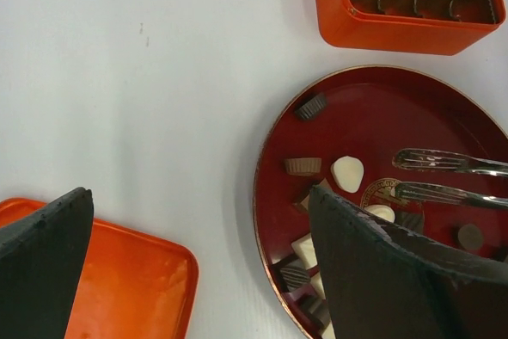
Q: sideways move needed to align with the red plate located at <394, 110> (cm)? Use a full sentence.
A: The left/right displacement of the red plate located at <394, 110> relative to the tool tip is 21.0 centimetres right.
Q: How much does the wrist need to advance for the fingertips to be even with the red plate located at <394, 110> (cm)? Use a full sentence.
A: In the pointing direction, the distance still to close between the jaws and the red plate located at <394, 110> is 20.3 centimetres.
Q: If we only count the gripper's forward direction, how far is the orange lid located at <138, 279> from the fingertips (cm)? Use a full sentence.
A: Ignoring sideways offset, the orange lid located at <138, 279> is ahead of the fingertips along the tool axis by 3.4 centimetres.
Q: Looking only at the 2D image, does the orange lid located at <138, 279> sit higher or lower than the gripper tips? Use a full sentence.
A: In the 2D image, the orange lid located at <138, 279> appears lower than the gripper tips.
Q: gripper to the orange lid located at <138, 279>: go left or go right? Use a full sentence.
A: Relative to the end effector, the orange lid located at <138, 279> falls on the left.
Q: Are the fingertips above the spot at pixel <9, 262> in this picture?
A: Yes.
